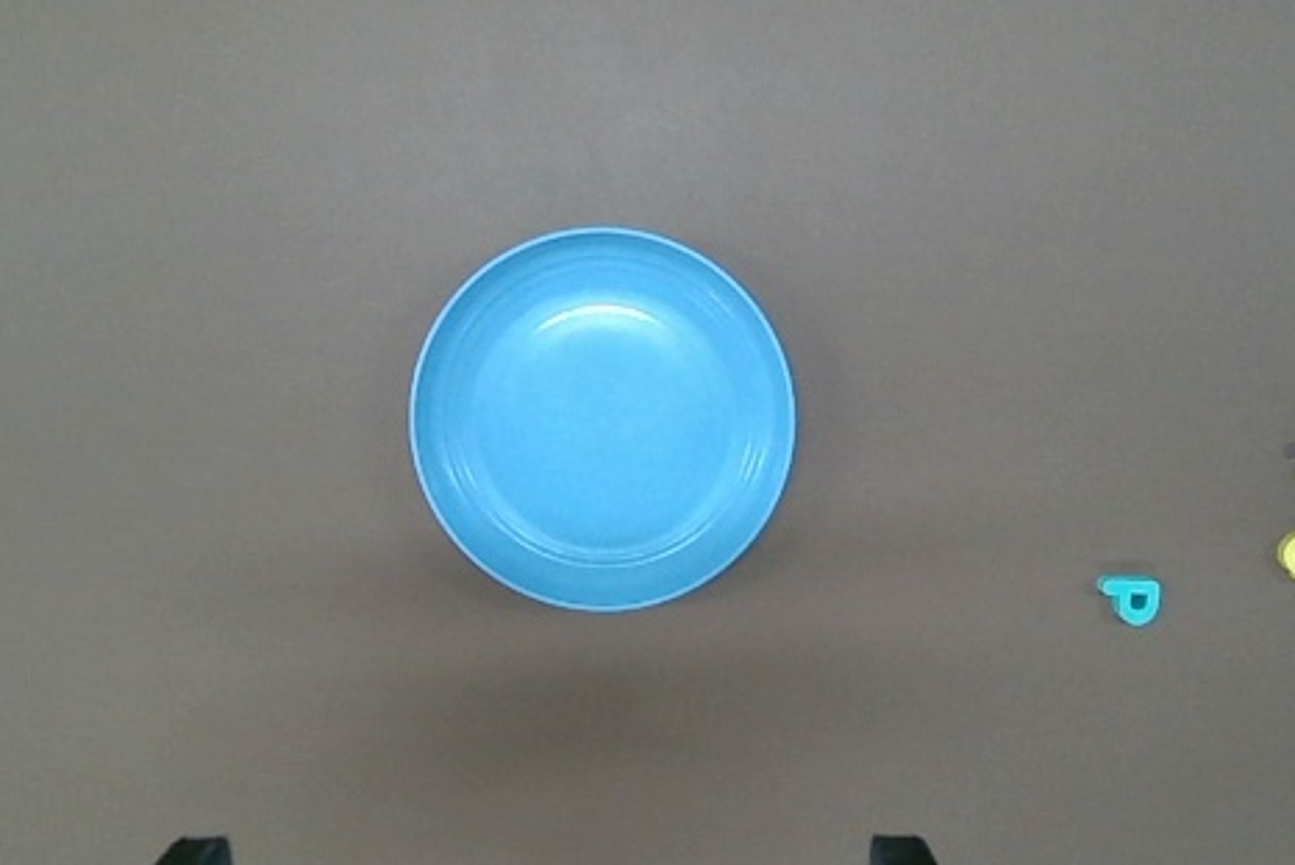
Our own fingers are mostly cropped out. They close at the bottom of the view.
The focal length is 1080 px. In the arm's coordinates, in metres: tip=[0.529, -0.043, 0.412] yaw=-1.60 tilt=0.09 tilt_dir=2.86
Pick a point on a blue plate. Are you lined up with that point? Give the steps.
Blue plate: pixel (604, 387)
Where the gripper would land: (620, 439)
Gap right in the picture ≈ -0.008 m
Gap up in the picture ≈ 0.027 m
Picture right, in the arm's axes = (cos(yaw), sin(yaw)) = (cos(-1.60), sin(-1.60)) = (-0.029, -1.000)
Picture up, in the arm's axes = (-sin(yaw), cos(yaw)) = (1.000, -0.029)
Move = gap right × picture right + gap up × picture up = -0.008 × (-0.029, -1.000) + 0.027 × (1.000, -0.029) = (0.027, 0.007) m
Goal = tip + move = (0.529, -0.043) + (0.027, 0.007) = (0.556, -0.036) m
Distance to move = √(0.027² + 0.007²) = 0.028 m
Lined up (within 0.02 m)? 0.028 ≥ 0.02, so no
